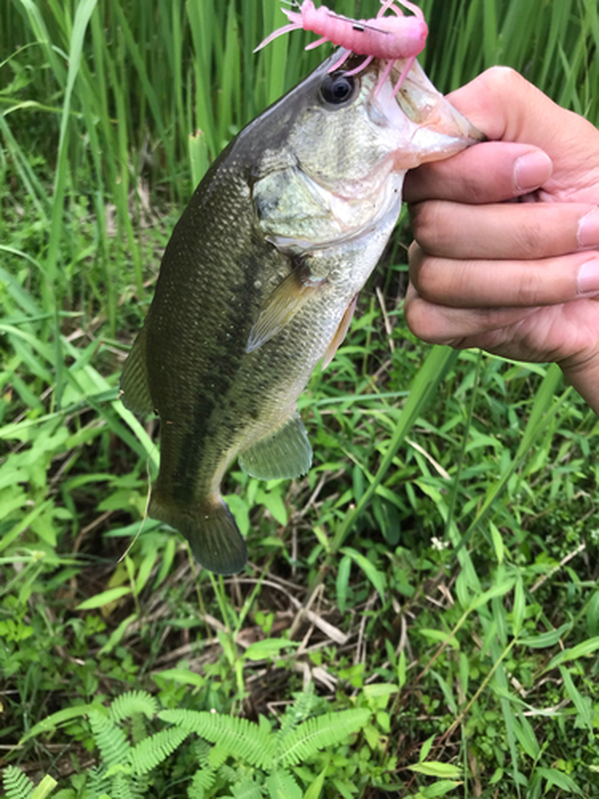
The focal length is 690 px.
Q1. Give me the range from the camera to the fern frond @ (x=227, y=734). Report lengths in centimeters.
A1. 44.2

